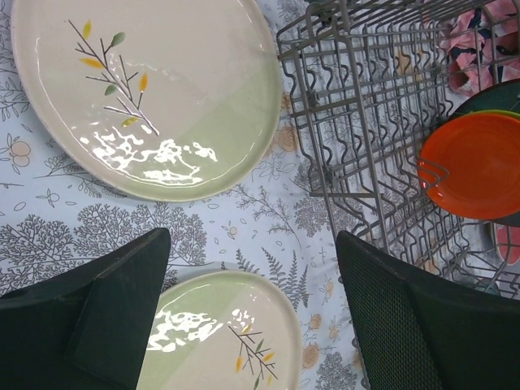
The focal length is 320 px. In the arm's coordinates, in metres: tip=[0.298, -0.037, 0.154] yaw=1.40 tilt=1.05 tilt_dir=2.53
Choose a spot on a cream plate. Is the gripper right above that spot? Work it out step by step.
Cream plate: at (158, 93)
Where the gripper would land: (152, 223)
Error right in the image ~ 0.000 m
Error up in the image ~ 0.105 m
Image right, in the arm's axes = (cos(yaw), sin(yaw)) = (cos(1.40), sin(1.40)) = (0.170, 0.985)
Image up, in the arm's axes = (-sin(yaw), cos(yaw)) = (-0.985, 0.170)
Move = error right * image right + error up * image up = 0.000 * (0.170, 0.985) + 0.105 * (-0.985, 0.170) = (-0.103, 0.018) m
Target = tip + move = (0.298, -0.037) + (-0.103, 0.018) = (0.195, -0.019) m
Distance to move = sqrt((-0.103)**2 + 0.018**2) = 0.105 m
Lined up (within 0.02 m)? 0.105 >= 0.02, so no
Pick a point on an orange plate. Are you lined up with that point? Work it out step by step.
Orange plate: at (477, 145)
Where the gripper would land: (152, 223)
Error right in the image ~ 0.419 m
Error up in the image ~ 0.100 m
Image right, in the arm's axes = (cos(yaw), sin(yaw)) = (cos(1.40), sin(1.40)) = (0.170, 0.985)
Image up, in the arm's axes = (-sin(yaw), cos(yaw)) = (-0.985, 0.170)
Move = error right * image right + error up * image up = 0.419 * (0.170, 0.985) + 0.100 * (-0.985, 0.170) = (-0.027, 0.430) m
Target = tip + move = (0.298, -0.037) + (-0.027, 0.430) = (0.271, 0.393) m
Distance to move = sqrt((-0.027)**2 + 0.430**2) = 0.431 m
Lined up (within 0.02 m)? 0.431 >= 0.02, so no
